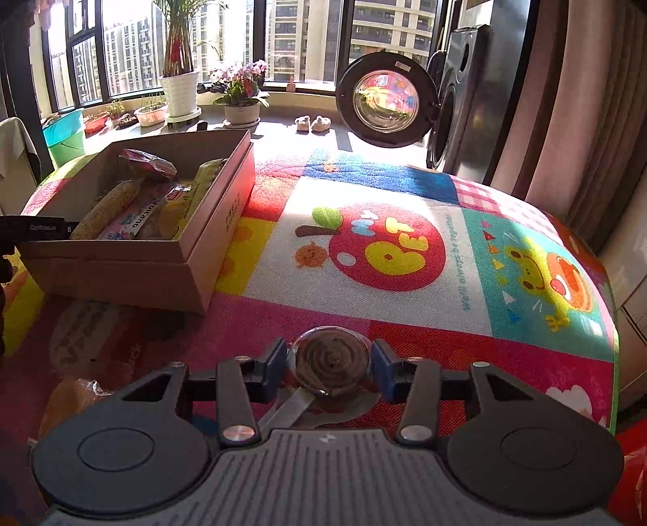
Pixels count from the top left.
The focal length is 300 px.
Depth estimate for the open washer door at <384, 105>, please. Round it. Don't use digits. one hundred thirty-five centimetres
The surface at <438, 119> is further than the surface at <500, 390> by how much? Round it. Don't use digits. one hundred fourteen centimetres
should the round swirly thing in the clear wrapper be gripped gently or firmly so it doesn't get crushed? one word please gently
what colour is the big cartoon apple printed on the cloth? the cartoon apple is red.
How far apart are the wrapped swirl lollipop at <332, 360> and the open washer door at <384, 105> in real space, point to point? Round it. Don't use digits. one hundred fifty-five centimetres
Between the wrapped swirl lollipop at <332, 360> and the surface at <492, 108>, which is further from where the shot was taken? the surface at <492, 108>
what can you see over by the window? potted plants, small white shoes, an open round washer door
